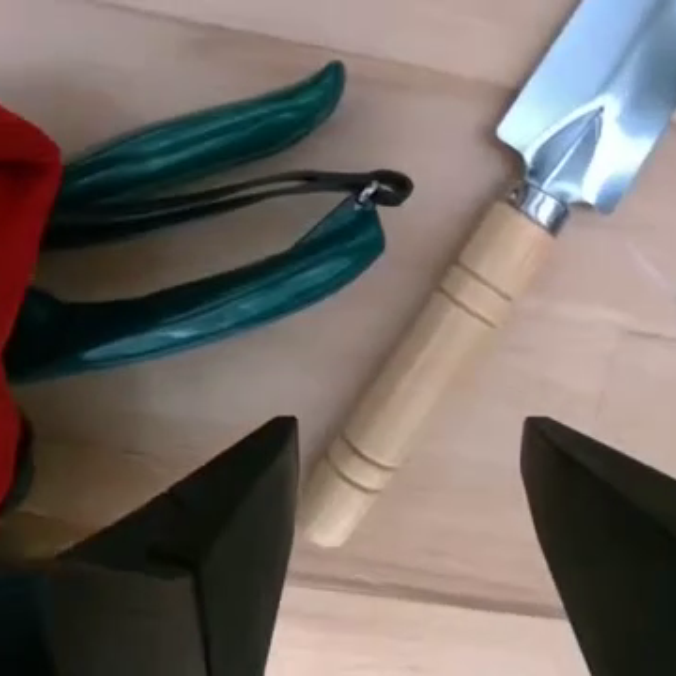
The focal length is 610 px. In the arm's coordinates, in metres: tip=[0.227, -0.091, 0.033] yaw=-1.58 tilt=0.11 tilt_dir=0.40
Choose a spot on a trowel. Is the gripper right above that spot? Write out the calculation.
Trowel: pixel (494, 263)
Spot straight below the gripper: (409, 388)
Gap right in the image ≈ 0.019 m
Gap up in the image ≈ 0.029 m
Image right, in the arm's axes = (cos(yaw), sin(yaw)) = (cos(-1.58), sin(-1.58)) = (-0.009, -1.000)
Image up, in the arm's axes = (-sin(yaw), cos(yaw)) = (1.000, -0.009)
Move = gap right × image right + gap up × image up = 0.019 × (-0.009, -1.000) + 0.029 × (1.000, -0.009) = (0.029, -0.019) m
Goal = tip + move = (0.227, -0.091) + (0.029, -0.019) = (0.256, -0.110) m
Length of the move = √(0.029² + (-0.019)²) = 0.035 m
Lined up (within 0.02 m)? 0.035 ≥ 0.02, so no
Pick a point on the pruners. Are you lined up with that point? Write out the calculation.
Pruners: pixel (224, 303)
Spot straight below the gripper: (409, 388)
Gap right in the image ≈ -0.039 m
Gap up in the image ≈ 0.023 m
Image right, in the arm's axes = (cos(yaw), sin(yaw)) = (cos(-1.58), sin(-1.58)) = (-0.009, -1.000)
Image up, in the arm's axes = (-sin(yaw), cos(yaw)) = (1.000, -0.009)
Move = gap right × image right + gap up × image up = -0.039 × (-0.009, -1.000) + 0.023 × (1.000, -0.009) = (0.023, 0.039) m
Goal = tip + move = (0.227, -0.091) + (0.023, 0.039) = (0.250, -0.052) m
Length of the move = √(0.023² + 0.039²) = 0.045 m
Lined up (within 0.02 m)? 0.045 ≥ 0.02, so no
